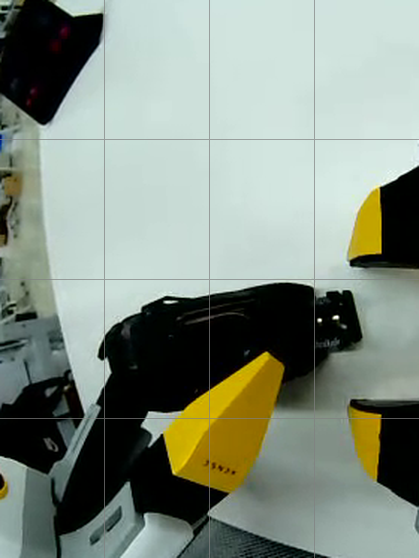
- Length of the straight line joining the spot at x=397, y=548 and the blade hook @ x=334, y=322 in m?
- 0.143 m
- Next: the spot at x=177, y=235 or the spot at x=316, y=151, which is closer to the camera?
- the spot at x=316, y=151
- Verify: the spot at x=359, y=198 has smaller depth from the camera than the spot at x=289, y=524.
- yes
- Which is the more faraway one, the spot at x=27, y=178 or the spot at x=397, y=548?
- the spot at x=27, y=178
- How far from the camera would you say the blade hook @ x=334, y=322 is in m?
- 0.137 m
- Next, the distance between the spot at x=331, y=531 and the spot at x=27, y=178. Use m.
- 3.994 m
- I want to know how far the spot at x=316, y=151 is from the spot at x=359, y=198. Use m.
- 0.033 m
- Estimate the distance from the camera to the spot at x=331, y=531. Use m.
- 0.142 m
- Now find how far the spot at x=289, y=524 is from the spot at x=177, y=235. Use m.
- 0.223 m
